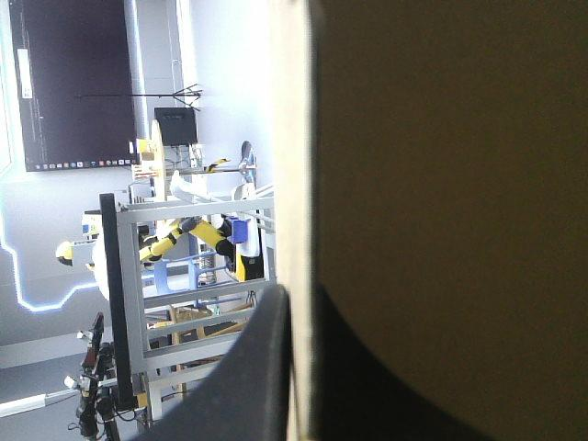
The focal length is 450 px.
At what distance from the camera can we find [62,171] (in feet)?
17.25

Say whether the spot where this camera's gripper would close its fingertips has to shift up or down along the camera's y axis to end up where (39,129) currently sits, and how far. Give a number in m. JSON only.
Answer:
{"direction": "up", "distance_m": 0.822}

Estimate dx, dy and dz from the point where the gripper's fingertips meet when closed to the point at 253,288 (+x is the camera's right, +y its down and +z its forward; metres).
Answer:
(-0.248, 0.568, 2.870)

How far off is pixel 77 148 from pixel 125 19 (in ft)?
5.39

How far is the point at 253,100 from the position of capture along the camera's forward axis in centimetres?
337.9

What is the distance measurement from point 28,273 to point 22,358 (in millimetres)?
934

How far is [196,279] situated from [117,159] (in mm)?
1908

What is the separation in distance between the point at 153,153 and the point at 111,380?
2421 millimetres

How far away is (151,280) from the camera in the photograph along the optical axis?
4546mm

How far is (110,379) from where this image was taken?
2.08 m

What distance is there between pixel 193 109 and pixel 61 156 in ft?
5.25

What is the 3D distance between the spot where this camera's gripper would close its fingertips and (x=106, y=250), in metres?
1.81

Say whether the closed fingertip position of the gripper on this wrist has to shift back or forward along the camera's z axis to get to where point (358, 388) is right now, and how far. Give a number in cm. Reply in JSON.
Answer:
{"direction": "back", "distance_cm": 4.9}

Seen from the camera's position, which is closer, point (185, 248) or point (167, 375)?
point (167, 375)

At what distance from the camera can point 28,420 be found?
12.189 feet

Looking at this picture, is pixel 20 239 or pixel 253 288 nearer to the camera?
pixel 253 288

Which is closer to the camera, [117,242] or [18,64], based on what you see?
[117,242]

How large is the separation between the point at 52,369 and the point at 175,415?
564.5 centimetres

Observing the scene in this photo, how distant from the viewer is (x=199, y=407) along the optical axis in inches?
2.63

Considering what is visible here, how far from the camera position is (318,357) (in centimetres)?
8.2

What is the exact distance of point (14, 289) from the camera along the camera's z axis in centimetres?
506.5

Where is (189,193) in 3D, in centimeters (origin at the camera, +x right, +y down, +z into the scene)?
(-56.9, -2.6, 256.4)

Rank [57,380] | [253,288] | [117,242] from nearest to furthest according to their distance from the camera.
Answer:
[117,242] < [253,288] < [57,380]

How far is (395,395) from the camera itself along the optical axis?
69 millimetres

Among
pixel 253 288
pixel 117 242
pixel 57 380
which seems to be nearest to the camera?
pixel 117 242

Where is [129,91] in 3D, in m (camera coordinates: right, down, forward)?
(-1.919, -1.270, 5.436)

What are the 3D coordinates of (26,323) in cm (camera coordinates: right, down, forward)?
(-292.6, 139.6, 508.7)
